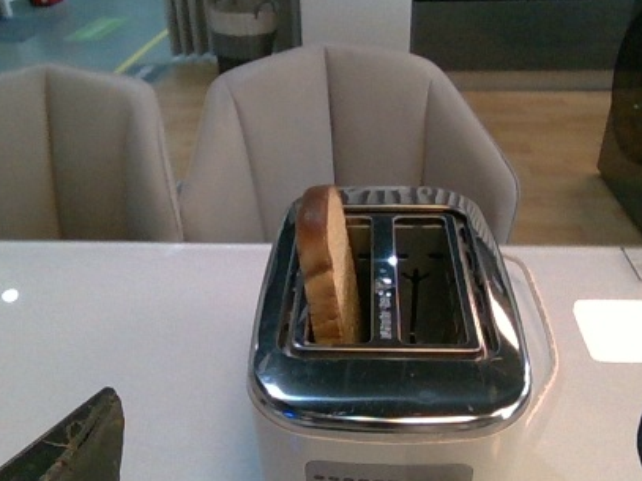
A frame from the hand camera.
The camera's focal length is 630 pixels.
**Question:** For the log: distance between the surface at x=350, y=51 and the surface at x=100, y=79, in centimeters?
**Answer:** 37.4

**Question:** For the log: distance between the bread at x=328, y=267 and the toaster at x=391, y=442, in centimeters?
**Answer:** 10.6

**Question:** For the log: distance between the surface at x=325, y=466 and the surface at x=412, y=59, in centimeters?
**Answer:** 79.0

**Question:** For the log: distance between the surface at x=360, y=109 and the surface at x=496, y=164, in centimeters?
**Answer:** 21.9

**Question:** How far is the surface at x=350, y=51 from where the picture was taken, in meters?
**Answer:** 0.978

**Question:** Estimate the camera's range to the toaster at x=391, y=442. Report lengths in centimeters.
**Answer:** 30.0

